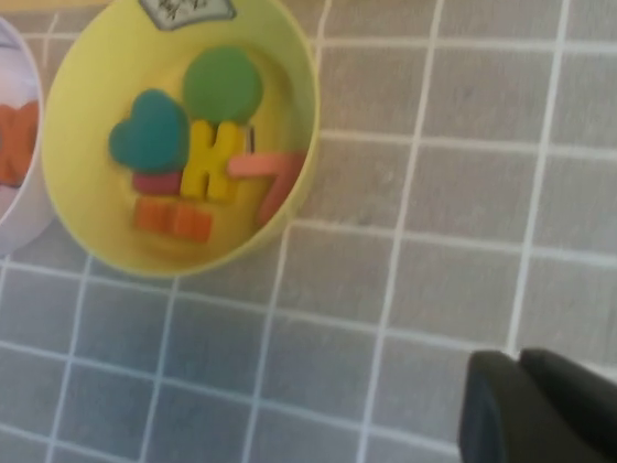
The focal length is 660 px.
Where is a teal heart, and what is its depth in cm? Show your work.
Pixel: (148, 142)
Edges: (149, 90), (149, 172)
Apparent size = 172 - 90 = 82 px
Physical size ~ 3.6 cm
Distance from the camera = focal length * physical size / apparent size = 660 * 3.6 / 82 = 29.0 cm
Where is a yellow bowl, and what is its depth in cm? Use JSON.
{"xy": [123, 55], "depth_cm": 29.5}
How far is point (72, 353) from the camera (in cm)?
32.0
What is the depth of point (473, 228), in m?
0.264
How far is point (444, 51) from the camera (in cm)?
27.5
